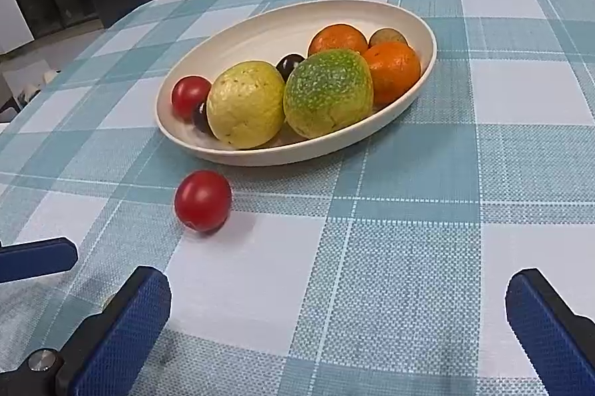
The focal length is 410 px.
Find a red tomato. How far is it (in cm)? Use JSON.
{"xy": [202, 197], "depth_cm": 19.1}
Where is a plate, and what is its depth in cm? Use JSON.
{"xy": [284, 31], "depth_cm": 34.0}
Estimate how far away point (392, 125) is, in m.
0.242
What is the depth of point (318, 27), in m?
0.338
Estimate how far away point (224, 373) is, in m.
0.147
